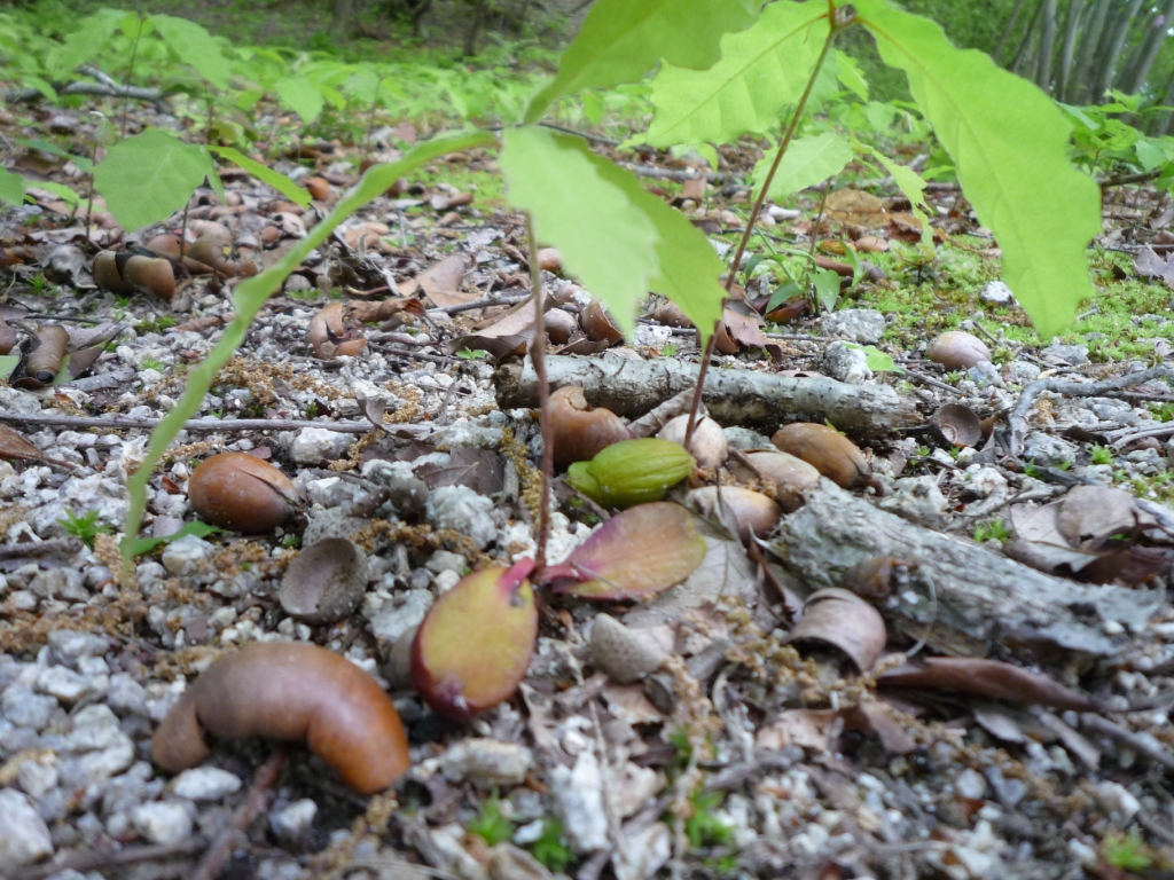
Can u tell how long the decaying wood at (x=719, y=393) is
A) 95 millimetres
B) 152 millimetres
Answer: A)
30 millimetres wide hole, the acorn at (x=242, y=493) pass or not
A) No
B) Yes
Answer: B)
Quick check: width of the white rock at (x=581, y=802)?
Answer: 6 millimetres
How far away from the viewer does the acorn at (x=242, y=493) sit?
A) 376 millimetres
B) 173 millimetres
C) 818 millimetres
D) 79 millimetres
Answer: B)
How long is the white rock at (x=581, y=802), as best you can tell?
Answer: 13 millimetres
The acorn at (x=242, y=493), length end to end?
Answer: 22 millimetres
